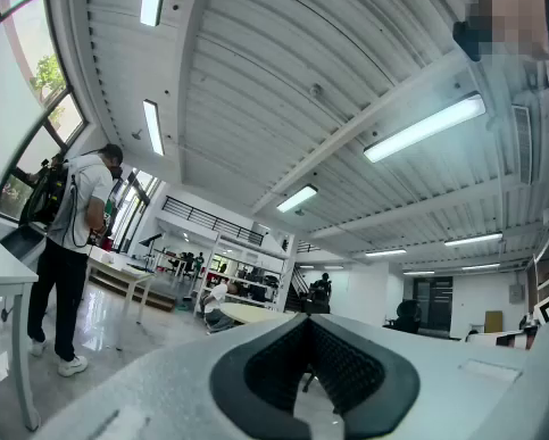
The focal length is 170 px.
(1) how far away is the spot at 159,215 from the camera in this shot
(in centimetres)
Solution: 595.3 centimetres
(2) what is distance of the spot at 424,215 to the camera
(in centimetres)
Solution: 249.9 centimetres
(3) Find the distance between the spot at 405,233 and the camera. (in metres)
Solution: 3.335 metres
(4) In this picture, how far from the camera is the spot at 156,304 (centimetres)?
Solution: 278.0 centimetres
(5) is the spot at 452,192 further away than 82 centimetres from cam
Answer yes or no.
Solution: yes
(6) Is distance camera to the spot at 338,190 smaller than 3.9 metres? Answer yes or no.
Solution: yes
